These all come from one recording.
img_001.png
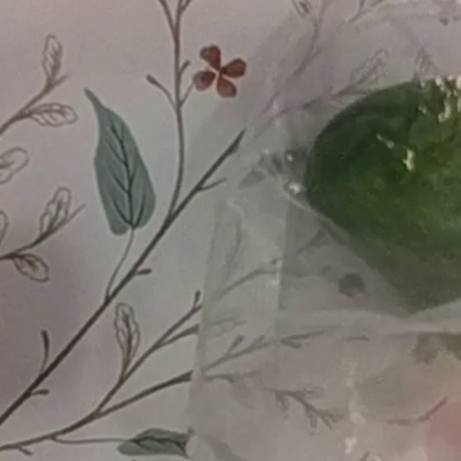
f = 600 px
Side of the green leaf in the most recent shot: left.
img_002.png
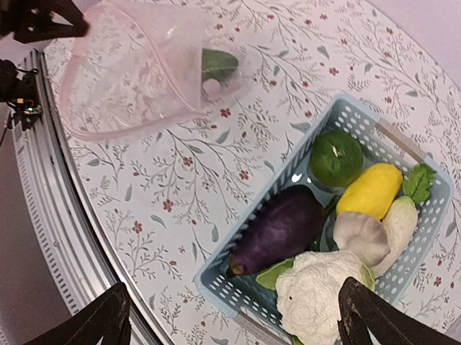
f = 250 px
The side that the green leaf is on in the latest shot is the right.
